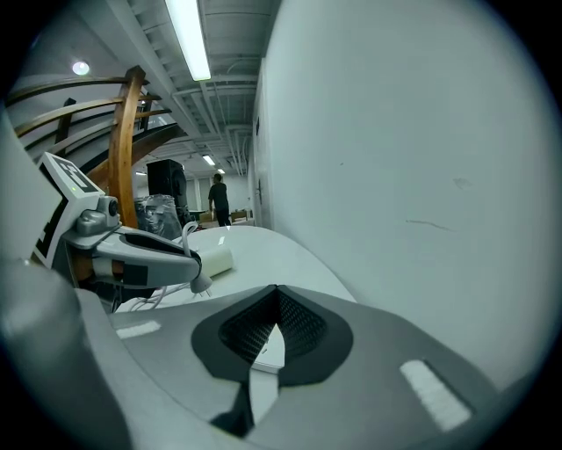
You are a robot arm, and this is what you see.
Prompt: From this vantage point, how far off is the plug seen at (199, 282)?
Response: 0.138 m

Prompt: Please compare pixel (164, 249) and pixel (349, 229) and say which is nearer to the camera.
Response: pixel (164, 249)

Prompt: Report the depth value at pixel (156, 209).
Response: 1.131 m

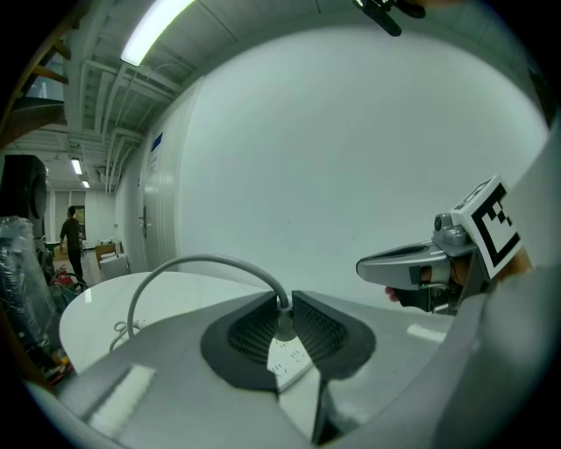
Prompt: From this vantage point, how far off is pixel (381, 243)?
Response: 0.315 m

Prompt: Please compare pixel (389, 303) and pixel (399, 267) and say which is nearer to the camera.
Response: pixel (399, 267)

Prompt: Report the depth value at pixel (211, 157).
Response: 0.529 m

